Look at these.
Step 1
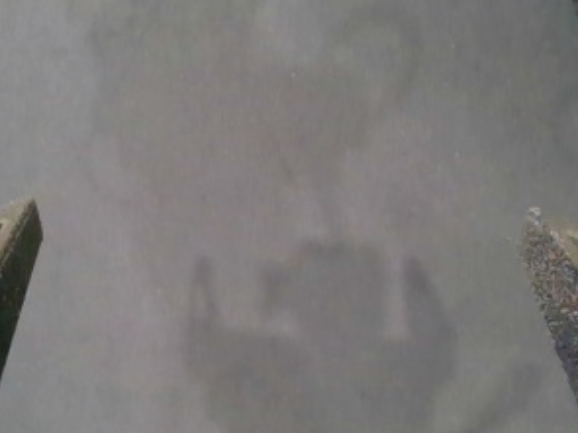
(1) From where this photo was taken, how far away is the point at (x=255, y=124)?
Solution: Approx. 12.6 in
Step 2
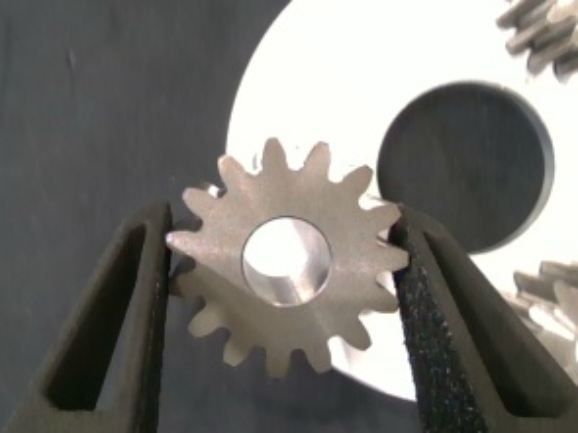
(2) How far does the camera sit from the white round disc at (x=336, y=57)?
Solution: Approx. 7.4 in
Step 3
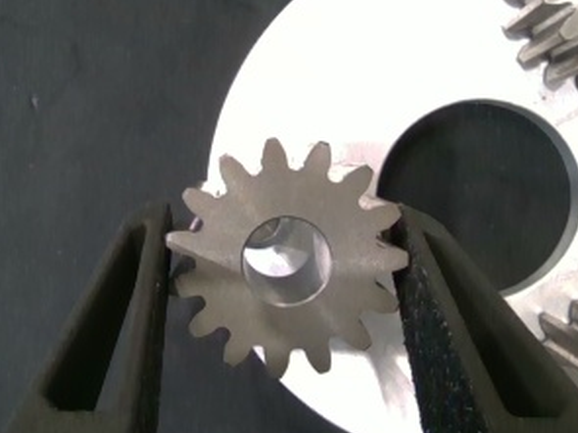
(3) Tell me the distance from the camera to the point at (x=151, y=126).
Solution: Approx. 6.8 in
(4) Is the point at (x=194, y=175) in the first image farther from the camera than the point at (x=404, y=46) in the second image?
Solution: Yes
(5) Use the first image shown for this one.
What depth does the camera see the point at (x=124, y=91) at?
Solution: Approx. 12.6 in
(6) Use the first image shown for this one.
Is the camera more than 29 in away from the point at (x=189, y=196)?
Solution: No
